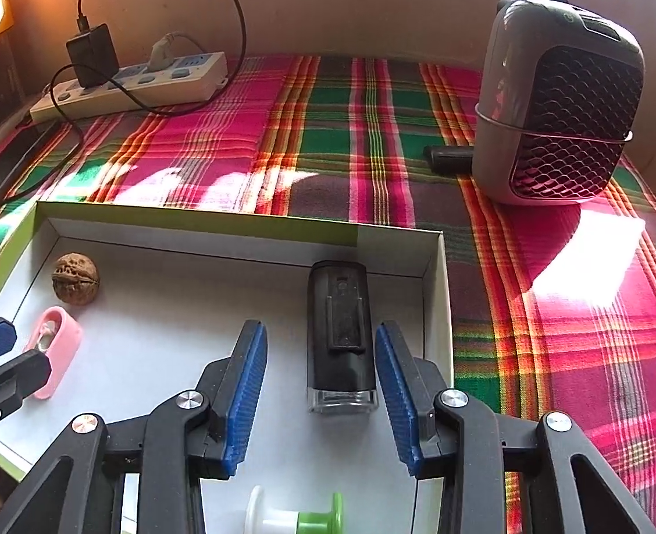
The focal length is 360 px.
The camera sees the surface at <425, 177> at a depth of 23.0 cm.
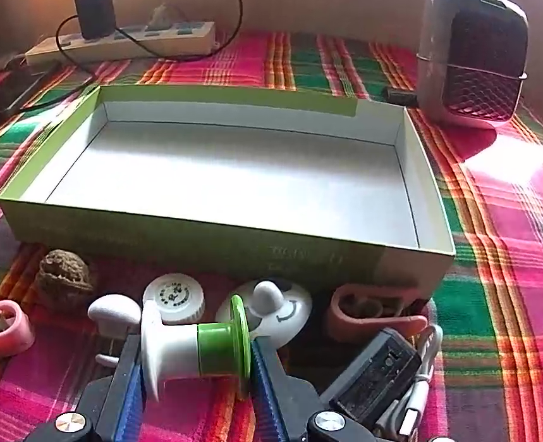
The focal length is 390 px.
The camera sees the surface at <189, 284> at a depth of 16.6 cm.
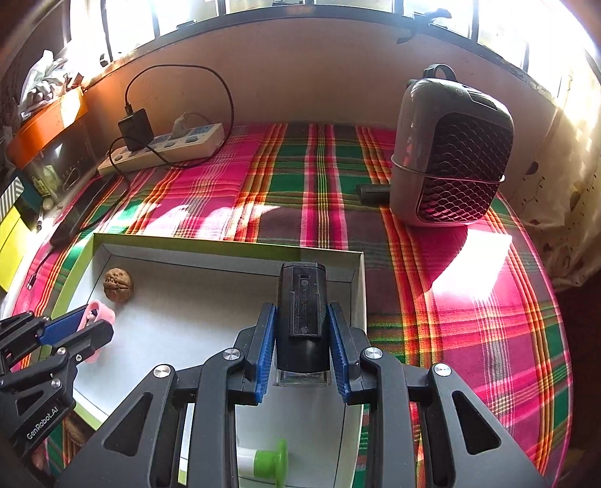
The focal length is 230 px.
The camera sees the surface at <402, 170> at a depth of 15.7 cm.
